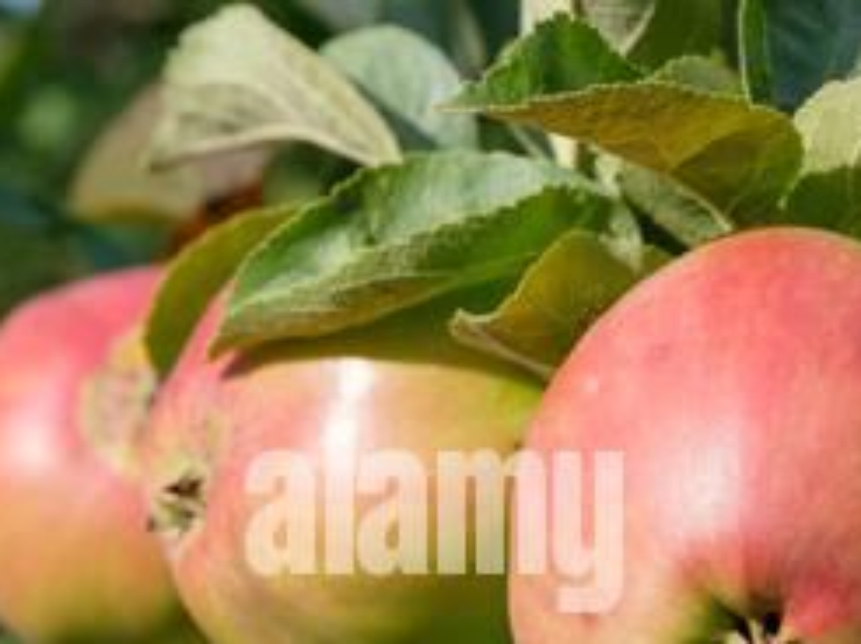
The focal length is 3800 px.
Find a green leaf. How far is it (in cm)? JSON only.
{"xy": [407, 243], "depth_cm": 53.9}
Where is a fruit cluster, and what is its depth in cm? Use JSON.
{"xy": [722, 523], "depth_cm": 49.6}
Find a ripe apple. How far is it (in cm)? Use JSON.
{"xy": [820, 544], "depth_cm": 49.6}
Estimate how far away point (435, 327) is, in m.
0.563
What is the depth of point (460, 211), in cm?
55.3
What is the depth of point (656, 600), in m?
0.505
